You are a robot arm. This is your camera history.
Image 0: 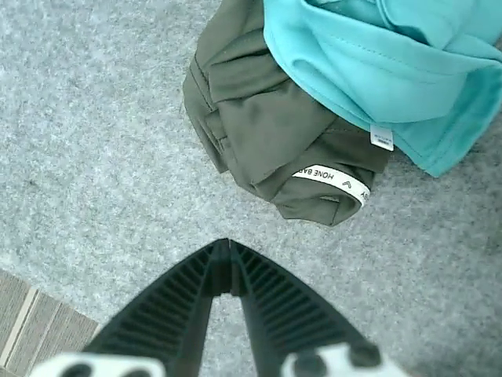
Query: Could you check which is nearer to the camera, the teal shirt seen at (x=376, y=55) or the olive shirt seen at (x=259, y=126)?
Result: the teal shirt
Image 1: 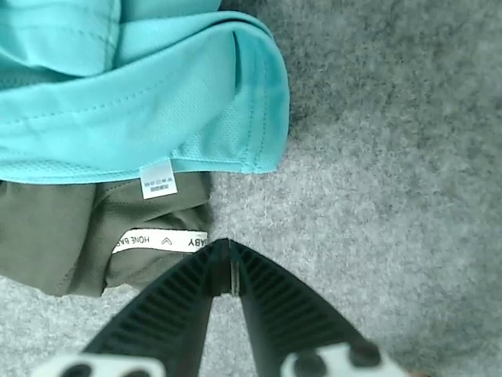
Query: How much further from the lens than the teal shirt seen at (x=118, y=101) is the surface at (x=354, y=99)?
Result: Just about 5.1 cm.
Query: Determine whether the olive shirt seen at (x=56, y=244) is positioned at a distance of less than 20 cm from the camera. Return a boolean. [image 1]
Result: True
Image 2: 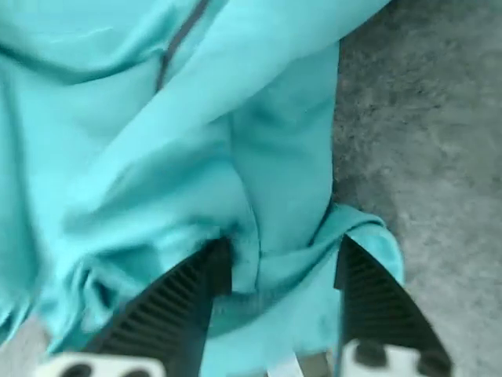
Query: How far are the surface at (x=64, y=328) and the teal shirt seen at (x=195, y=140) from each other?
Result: It's about 7.8 cm.
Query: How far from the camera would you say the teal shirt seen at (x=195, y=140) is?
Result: Close to 12.6 cm.
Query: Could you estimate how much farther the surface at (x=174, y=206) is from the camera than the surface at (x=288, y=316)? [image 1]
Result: The gap is 7.4 cm.
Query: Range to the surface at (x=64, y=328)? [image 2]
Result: Roughly 12.0 cm from the viewpoint.
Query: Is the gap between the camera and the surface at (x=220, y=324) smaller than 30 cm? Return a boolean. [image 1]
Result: True
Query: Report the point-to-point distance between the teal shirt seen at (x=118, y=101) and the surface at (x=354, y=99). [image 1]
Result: roughly 10.4 cm
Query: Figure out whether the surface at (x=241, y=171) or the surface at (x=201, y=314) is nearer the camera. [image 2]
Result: The surface at (x=201, y=314) is the nearer one.
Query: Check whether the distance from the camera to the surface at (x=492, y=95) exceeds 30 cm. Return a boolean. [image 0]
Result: False
